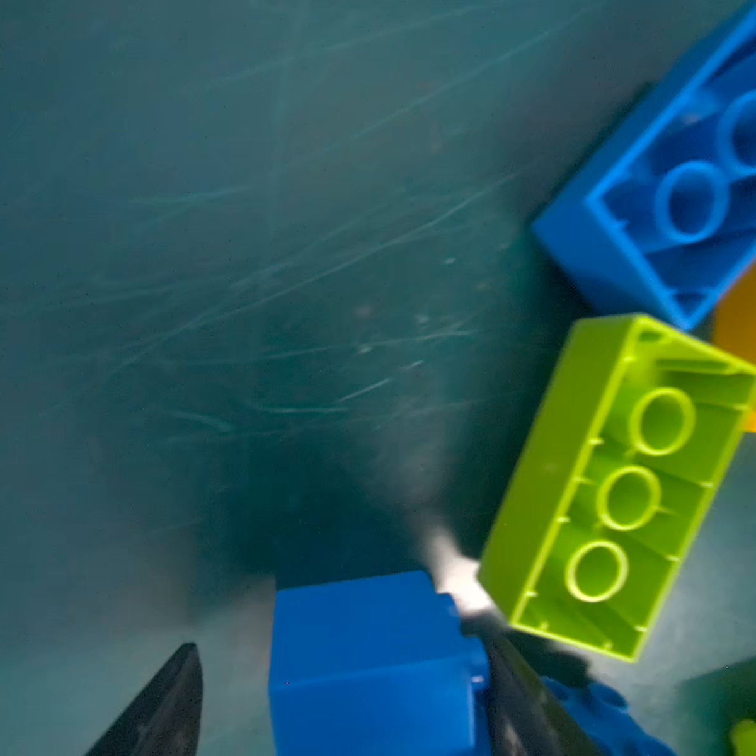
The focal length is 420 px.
[request] To get to the blue brick located at (373, 660), must the lime brick located at (615, 490) move right or left in the picture?
[reply] left
[request] The direction from the blue brick located at (373, 660) to the lime brick located at (615, 490) in the image: down or up?
[reply] up
